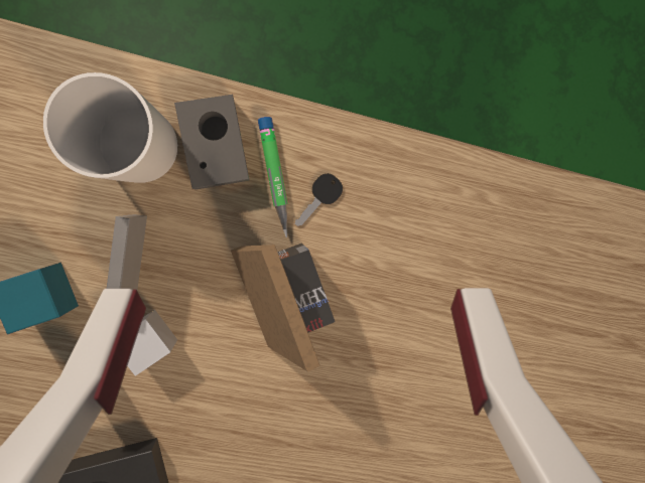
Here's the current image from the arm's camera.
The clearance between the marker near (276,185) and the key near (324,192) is 0.007 meters.
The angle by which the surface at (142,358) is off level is 0°.
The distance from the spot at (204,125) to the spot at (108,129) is 0.073 meters.
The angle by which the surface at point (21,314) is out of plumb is 90°.
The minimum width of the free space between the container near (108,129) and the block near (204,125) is 0.006 meters.
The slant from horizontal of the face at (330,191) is 0°.
